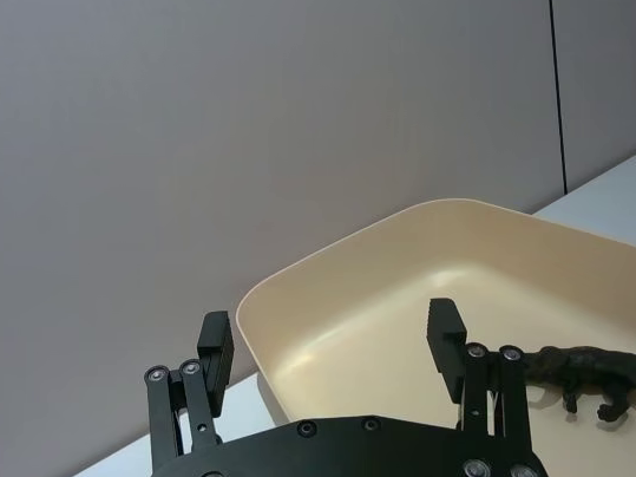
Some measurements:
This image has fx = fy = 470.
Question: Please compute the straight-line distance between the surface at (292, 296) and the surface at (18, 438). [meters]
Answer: around 0.232 meters

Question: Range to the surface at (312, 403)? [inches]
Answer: around 13.9 inches

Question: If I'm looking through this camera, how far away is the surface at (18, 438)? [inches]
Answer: around 13.5 inches

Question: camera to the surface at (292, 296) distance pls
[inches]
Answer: around 15.9 inches

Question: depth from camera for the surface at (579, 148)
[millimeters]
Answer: around 546 millimeters

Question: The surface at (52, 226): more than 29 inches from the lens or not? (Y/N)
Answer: N

